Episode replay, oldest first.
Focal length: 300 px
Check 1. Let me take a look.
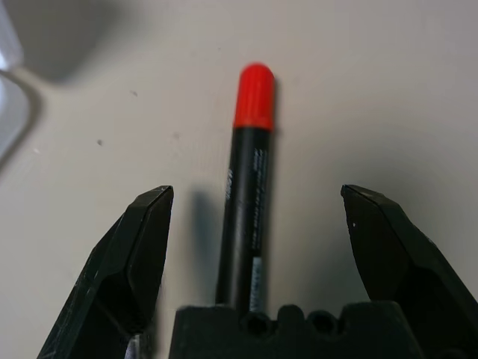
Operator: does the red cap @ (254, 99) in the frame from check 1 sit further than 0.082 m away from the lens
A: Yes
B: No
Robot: A
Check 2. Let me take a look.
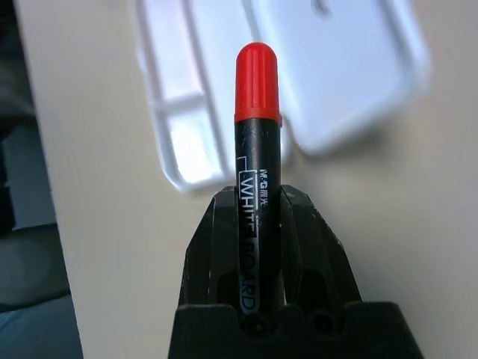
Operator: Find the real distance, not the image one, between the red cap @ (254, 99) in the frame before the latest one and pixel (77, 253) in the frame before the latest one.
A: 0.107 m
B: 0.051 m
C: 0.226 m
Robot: A
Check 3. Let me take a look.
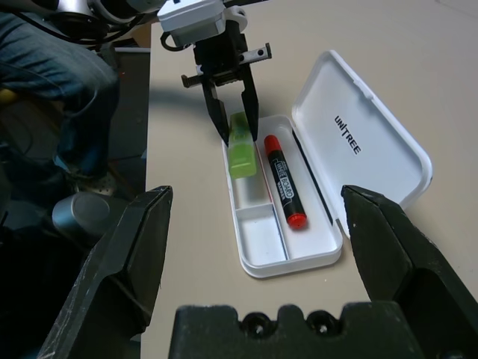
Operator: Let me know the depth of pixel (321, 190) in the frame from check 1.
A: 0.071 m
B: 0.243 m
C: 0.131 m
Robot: C
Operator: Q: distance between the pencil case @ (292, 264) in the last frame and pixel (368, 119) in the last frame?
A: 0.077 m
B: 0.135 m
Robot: B
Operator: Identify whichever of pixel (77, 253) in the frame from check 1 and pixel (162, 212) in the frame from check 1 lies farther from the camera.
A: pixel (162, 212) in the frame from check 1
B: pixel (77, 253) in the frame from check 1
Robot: B
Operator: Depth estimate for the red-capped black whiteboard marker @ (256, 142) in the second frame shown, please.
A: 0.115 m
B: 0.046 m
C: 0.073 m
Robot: A
